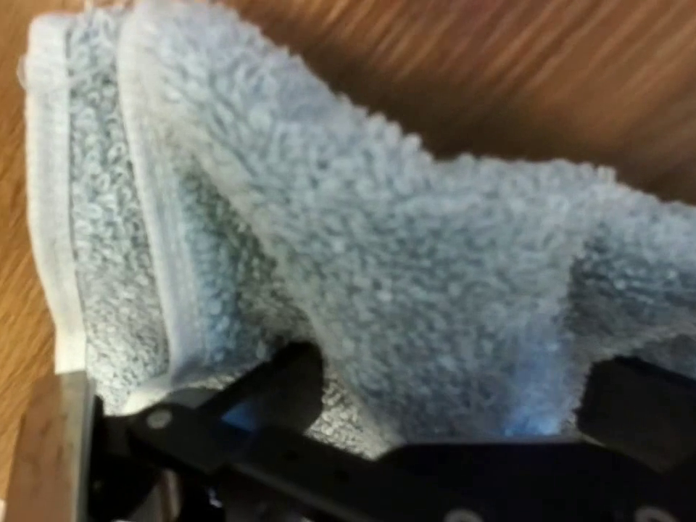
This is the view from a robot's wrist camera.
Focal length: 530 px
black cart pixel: not in this picture
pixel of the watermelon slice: not in this picture
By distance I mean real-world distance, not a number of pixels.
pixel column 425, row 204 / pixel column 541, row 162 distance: 2.8 cm
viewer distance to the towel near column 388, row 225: 10.5 cm
